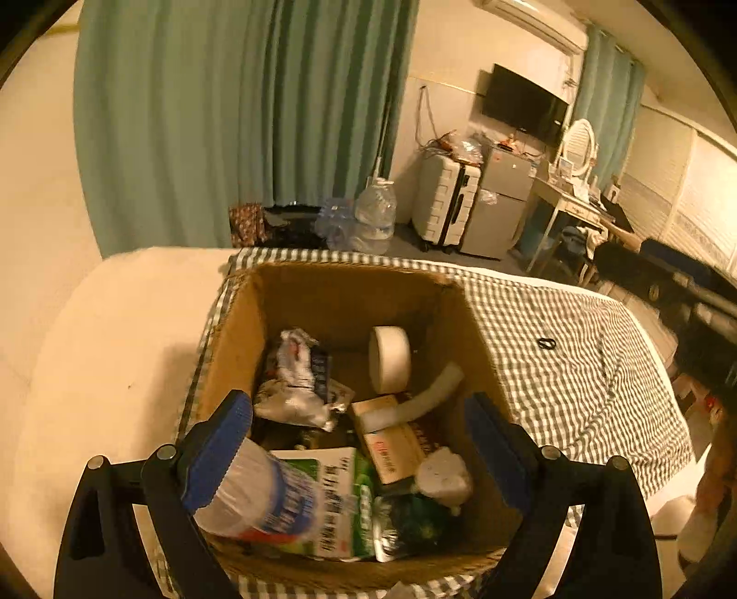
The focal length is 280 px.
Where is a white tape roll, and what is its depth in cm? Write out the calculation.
Location: (389, 358)
Edge pixels: (389, 325), (389, 394)
Size in the image = 394 − 325 = 69 px
True size ≈ 7.6 cm
Distance from the camera = focal length × true size / size in the image = 280 × 7.6 / 69 = 30.8 cm
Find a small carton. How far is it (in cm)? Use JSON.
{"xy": [392, 445], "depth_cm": 26.0}
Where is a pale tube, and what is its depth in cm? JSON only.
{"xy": [429, 399], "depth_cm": 27.4}
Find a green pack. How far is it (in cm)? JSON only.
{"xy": [341, 502], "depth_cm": 17.2}
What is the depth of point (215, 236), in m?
1.097
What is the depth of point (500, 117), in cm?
143.8
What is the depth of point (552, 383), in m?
0.388
